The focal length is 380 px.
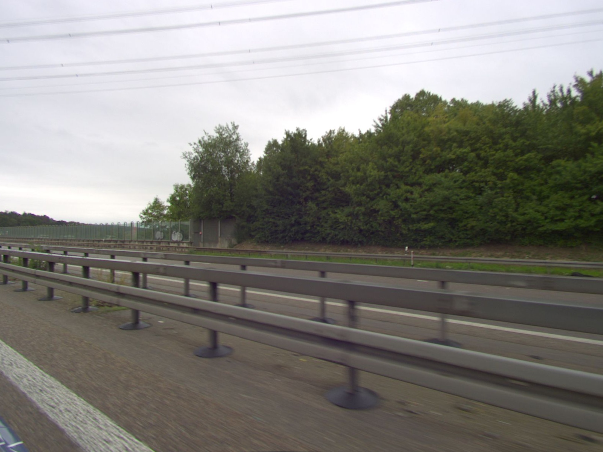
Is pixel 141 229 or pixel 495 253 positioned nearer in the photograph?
pixel 495 253

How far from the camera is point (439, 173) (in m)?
32.3

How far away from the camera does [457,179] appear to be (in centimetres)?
2815

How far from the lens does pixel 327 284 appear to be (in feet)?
42.1

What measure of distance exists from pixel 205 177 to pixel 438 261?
26.8 metres

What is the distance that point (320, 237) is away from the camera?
34.2m

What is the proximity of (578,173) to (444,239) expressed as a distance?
906 centimetres

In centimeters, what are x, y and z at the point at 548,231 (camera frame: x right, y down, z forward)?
(1617, 32, 2556)

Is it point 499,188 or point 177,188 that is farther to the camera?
point 177,188

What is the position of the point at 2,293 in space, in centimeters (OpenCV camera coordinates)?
(-748, 165, 904)

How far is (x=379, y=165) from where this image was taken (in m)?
32.0

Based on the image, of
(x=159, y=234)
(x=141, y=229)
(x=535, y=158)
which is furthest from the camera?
(x=141, y=229)

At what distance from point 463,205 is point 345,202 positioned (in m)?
10.1

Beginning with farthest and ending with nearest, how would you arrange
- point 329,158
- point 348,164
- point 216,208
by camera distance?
point 216,208
point 329,158
point 348,164

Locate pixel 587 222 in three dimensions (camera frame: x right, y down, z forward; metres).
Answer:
(17.38, -0.24, 23.83)

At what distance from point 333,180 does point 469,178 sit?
10.9m

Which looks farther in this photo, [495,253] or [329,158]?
[329,158]

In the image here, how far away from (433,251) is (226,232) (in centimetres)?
2277

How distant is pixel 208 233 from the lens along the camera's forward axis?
42554 mm

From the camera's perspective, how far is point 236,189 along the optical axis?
1593 inches

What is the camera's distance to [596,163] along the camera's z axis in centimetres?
2422

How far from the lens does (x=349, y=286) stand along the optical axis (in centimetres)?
1212

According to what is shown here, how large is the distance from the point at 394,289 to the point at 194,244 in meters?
33.9
